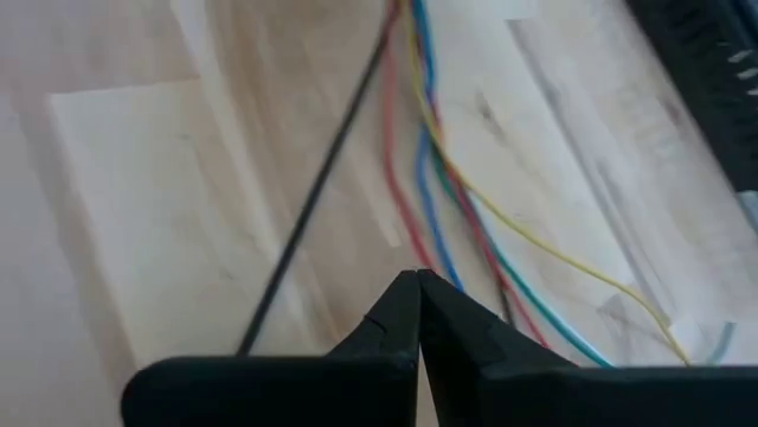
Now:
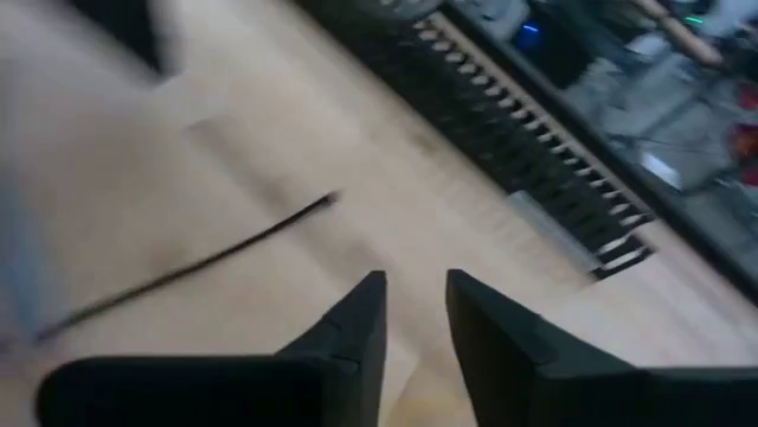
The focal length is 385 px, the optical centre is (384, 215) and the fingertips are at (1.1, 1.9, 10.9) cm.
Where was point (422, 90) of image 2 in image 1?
[692, 59]
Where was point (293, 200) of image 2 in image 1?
[566, 112]
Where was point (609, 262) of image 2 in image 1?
out of view
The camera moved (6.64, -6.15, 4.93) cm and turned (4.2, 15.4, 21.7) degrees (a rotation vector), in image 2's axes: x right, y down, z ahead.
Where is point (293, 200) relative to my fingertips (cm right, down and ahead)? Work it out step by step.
Match in image 1: (566, 112)
Lens distortion: small
With the camera's turn undone = (566, 112) rotated by (-4.2, -15.4, -21.7) degrees = (411, 111)
Disparity in x = 411 − 293 = 118 px
Pixels from centre = 411 − 384 = 27 px
Depth = (focal length × move right − pixels from centre × move ahead) / disparity = (385 × 6.64 − 27 × 4.93) / 118 = (2556.4 − 133.11) / 118 = 2423.29 / 118 = 20.5 cm
Right of the camera = (x − centre x) × depth / focal length = (293 − 384) × 20.5 / 385 = -4.8 cm
Down from the camera = (y − centre y) × depth / focal length = (200 − 215) × 20.5 / 385 = -0.8 cm
From the fingertips = (right, down, depth) − fingertips = (-4.8, -0.8, 20.5) − (1.1, 1.9, 10.9) = (-5.9, -2.7, 9.6) cm
Is that point where the fingertips would close? no
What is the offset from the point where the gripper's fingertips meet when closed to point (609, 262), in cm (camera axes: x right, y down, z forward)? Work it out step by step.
Match in image 1: out of view, so can't triangulate
Estimated depth ≈ 29.8 cm
Right of the camera ≈ 17.6 cm
Down from the camera ≈ 3.7 cm
From the fingertips = (right, down, depth) − fingertips = (17.6, 3.7, 29.8) − (1.1, 1.9, 10.9) = (16.5, 1.8, 18.9) cm
Is that point where the fingertips would close? no
